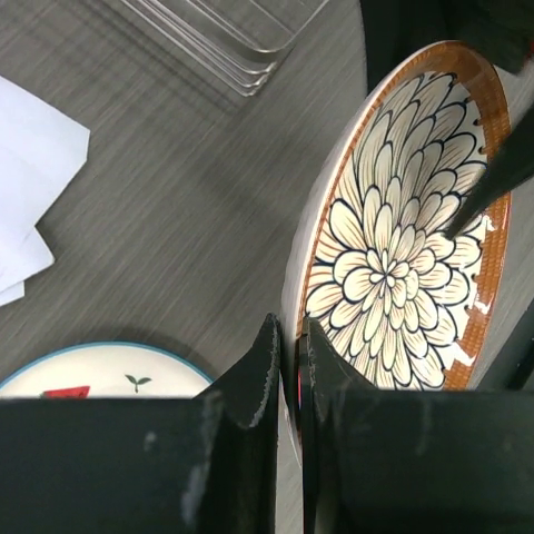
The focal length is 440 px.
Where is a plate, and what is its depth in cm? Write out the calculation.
Location: (94, 369)
Edges: (16, 372), (199, 369)
Span in pixels = √((199 - 16)² + (372 - 369)²) = 183 px
Actual span ≈ 12.5 cm
Distance from the camera = focal length · actual span / span in pixels = 440 · 12.5 / 183 = 30.1 cm
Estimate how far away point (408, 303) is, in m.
0.246
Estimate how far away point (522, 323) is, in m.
0.424
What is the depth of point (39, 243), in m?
0.313
